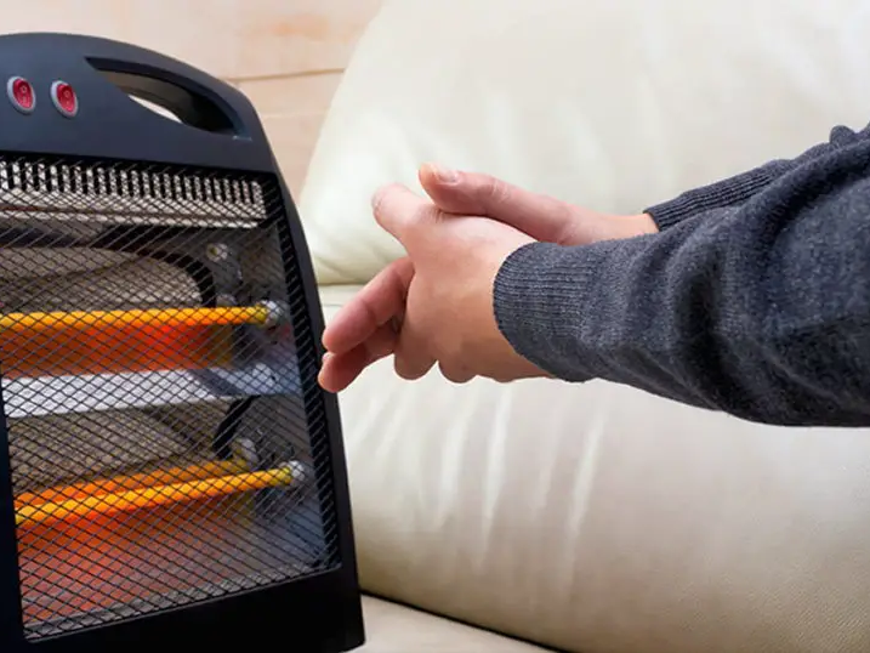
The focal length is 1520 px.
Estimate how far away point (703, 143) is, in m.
1.077
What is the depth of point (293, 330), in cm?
94.9
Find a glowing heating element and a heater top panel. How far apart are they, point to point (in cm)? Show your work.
Glowing heating element: at (157, 494), depth ≈ 88.0 cm
Heater top panel: at (86, 103), depth ≈ 87.8 cm
Offset across the image ≈ 22.9 cm
Depth offset = 88.0 − 87.8 = 0.2 cm
Distance = √(offset across the image² + depth offset²) = √(22.9² + 0.2²) = 22.9 cm
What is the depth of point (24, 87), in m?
0.856
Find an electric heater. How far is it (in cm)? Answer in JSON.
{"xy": [111, 367], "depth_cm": 88.5}
